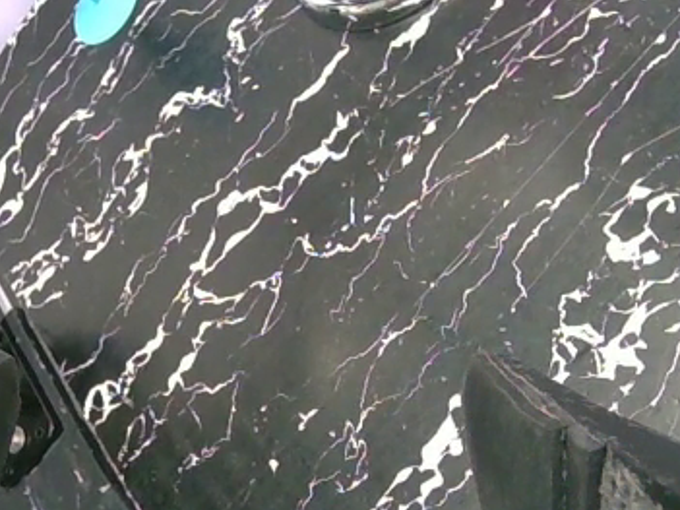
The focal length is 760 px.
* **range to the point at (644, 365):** 0.364 metres
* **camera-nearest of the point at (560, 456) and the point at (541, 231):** the point at (560, 456)
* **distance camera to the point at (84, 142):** 0.615 metres
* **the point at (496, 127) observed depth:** 0.436 metres
